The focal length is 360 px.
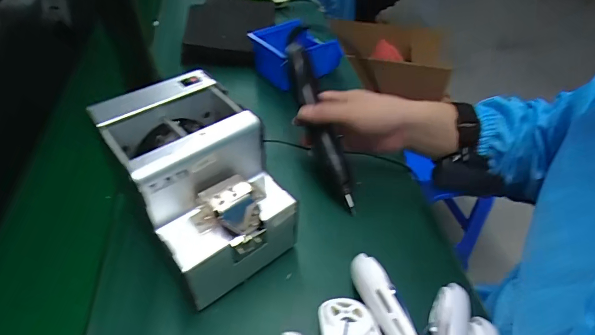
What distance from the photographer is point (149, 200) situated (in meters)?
0.307

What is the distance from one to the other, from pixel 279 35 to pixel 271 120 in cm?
16.2

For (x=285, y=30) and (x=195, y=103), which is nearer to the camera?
(x=195, y=103)

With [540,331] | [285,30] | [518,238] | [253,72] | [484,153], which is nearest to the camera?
[540,331]

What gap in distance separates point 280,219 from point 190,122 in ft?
0.485

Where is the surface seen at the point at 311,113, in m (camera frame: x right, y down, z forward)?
(0.016, -0.063, 0.425)

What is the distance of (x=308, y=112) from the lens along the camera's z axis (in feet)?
1.396

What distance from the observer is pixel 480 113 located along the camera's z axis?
1.346 ft

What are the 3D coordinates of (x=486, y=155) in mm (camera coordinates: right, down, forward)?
(210, -13, 402)

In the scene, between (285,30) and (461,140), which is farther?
(285,30)

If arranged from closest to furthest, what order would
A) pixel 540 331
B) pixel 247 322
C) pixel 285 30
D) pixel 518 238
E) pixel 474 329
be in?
pixel 540 331, pixel 474 329, pixel 247 322, pixel 285 30, pixel 518 238

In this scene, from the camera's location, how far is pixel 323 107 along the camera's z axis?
1.387 ft

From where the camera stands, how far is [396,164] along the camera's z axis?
0.505 metres

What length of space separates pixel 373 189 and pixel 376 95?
0.151m

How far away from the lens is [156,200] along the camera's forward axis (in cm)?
31.1

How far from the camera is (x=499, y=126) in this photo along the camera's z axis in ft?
1.296

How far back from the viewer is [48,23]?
0.690m

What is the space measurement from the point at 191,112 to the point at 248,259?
0.166 metres

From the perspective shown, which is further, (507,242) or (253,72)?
(507,242)

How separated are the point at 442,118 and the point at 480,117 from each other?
4.4 centimetres

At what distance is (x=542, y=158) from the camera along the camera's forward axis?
379 mm

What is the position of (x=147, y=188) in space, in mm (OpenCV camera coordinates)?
(-123, 17, 297)

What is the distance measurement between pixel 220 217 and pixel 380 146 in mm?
213
